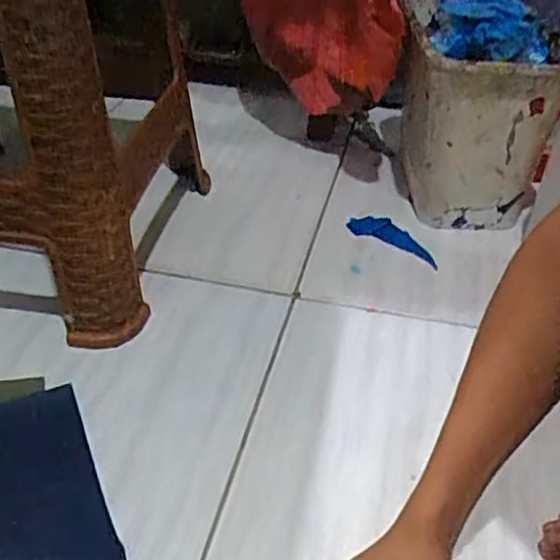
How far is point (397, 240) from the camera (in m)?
0.900
